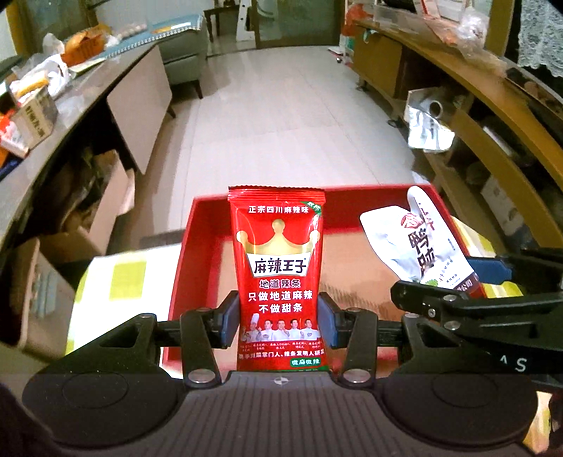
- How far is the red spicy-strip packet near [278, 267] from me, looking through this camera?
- Roughly 0.141 m.
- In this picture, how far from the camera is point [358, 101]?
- 1.085 m, roughly.
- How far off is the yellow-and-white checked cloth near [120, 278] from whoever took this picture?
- Depth: 0.299 m.
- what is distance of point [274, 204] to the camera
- Close to 0.145 m.
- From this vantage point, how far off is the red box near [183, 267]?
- 0.232 m.
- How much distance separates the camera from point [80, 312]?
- Somewhere near 0.269 m.
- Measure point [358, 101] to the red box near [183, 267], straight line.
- I get 1.175 m.
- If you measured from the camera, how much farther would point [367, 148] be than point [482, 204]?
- by 0.336 m
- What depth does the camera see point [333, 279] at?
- Estimated at 0.285 m.
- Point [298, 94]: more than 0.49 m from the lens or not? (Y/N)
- Y
